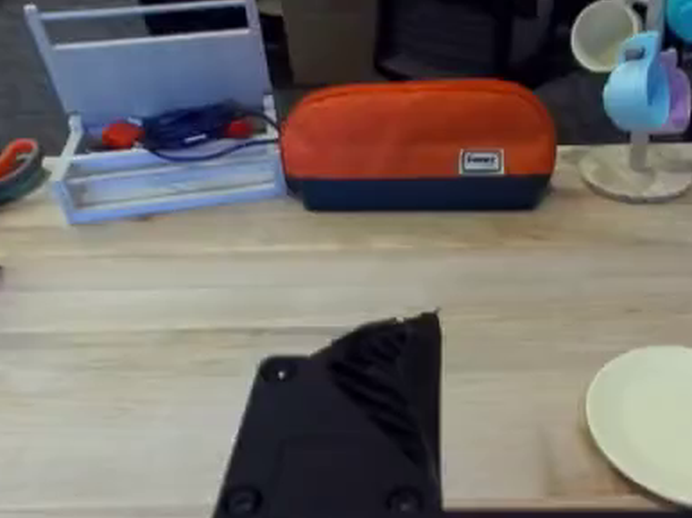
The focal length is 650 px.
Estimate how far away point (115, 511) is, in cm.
33.3
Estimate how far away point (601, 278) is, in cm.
48.2
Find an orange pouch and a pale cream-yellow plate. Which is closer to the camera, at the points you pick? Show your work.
Orange pouch: at (413, 146), depth ≈ 53.7 cm
Pale cream-yellow plate: at (687, 434), depth ≈ 36.1 cm
Comparison: 36.1 < 53.7
Answer: pale cream-yellow plate
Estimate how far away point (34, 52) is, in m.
3.704
